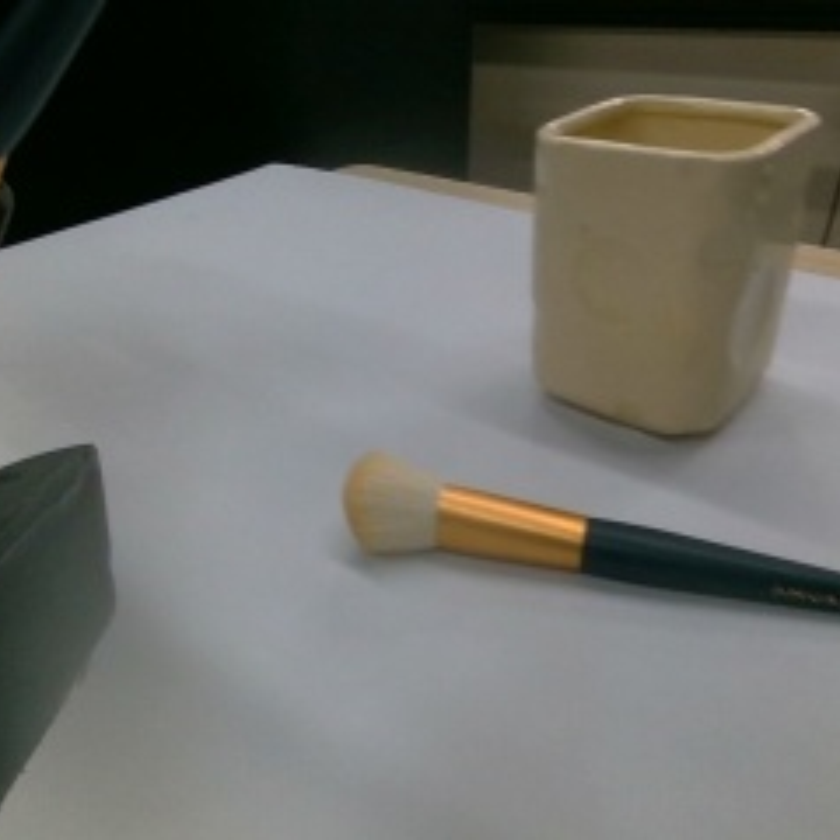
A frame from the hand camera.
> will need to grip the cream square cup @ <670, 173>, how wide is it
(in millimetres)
91 millimetres
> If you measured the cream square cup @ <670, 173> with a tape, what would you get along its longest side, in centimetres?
13.3 centimetres
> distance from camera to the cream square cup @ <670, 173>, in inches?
9.4 inches
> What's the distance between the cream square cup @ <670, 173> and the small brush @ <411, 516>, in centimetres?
13.5 centimetres
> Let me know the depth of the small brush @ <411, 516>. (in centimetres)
23.9 centimetres
